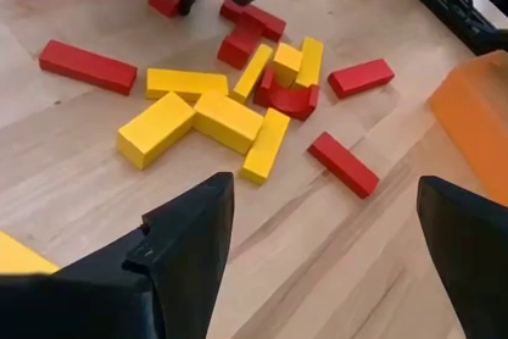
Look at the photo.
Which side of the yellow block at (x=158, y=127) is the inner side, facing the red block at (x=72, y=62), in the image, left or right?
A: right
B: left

B

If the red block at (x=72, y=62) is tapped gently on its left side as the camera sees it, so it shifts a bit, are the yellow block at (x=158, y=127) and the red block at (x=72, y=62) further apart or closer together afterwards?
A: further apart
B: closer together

B

